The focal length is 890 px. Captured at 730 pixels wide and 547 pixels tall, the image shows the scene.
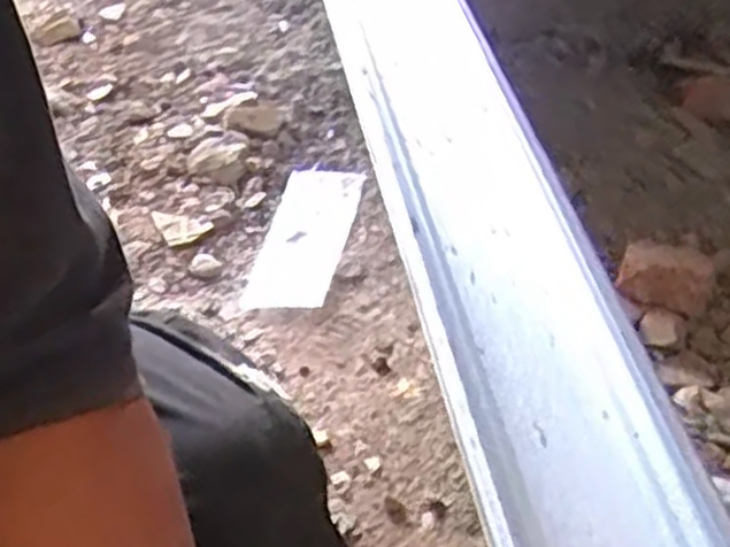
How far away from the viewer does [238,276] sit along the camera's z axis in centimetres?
87.1

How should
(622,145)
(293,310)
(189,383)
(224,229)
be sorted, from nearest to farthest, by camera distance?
1. (189,383)
2. (293,310)
3. (224,229)
4. (622,145)

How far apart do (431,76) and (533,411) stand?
22.1 cm

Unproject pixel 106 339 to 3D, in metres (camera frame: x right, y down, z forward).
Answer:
(-0.091, 0.023, 0.313)

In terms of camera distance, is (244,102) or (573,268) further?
(244,102)

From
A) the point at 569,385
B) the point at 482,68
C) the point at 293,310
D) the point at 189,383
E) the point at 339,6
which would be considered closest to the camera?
the point at 569,385

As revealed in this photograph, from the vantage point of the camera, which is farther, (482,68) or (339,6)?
(339,6)

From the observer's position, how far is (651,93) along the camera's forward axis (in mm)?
1072

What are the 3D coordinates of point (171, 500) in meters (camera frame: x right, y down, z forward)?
(-0.067, 0.078, 0.307)

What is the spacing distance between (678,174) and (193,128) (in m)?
0.555

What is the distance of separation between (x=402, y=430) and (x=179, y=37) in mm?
723

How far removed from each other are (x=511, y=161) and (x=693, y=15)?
30.67 inches

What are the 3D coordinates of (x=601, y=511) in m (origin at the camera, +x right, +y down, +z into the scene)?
(0.085, 0.085, 0.317)

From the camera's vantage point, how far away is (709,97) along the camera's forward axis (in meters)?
1.053

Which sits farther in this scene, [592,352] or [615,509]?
[592,352]

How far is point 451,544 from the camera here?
0.642 m

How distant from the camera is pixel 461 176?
1.455 feet

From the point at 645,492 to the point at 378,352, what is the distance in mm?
479

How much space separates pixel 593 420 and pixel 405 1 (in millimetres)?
297

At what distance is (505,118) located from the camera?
0.474 m

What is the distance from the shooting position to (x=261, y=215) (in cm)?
92.5

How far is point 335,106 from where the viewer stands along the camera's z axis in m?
1.038

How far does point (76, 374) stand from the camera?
0.303m
